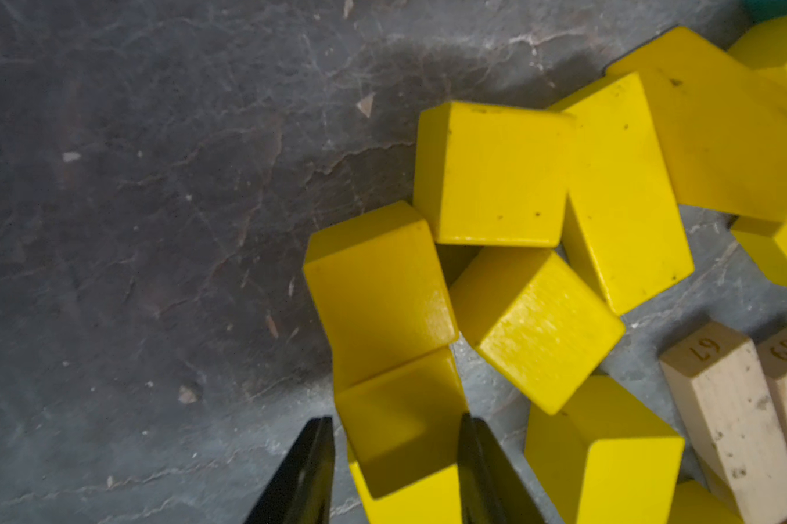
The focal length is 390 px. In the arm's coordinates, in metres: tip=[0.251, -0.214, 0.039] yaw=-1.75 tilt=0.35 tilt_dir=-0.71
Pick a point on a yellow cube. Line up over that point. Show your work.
Yellow cube: at (604, 454)
Going straight down, the gripper lands at: (391, 442)
Gap right in the picture ≈ 0.058 m
Gap up in the picture ≈ -0.010 m
Picture right, in the arm's axes = (cos(yaw), sin(yaw)) = (cos(-1.75), sin(-1.75)) = (-0.178, -0.984)
Picture up, in the arm's axes = (-sin(yaw), cos(yaw)) = (0.984, -0.178)
Move = gap right · picture right + gap up · picture up = 0.058 · (-0.178, -0.984) + (-0.010) · (0.984, -0.178) = (-0.020, -0.055) m
Target = tip + move = (0.251, -0.214) + (-0.020, -0.055) = (0.231, -0.269) m
Distance to move = √((-0.020)² + (-0.055)²) = 0.059 m
Lined up to begin with (within 0.02 m)? 0.059 ≥ 0.02, so no
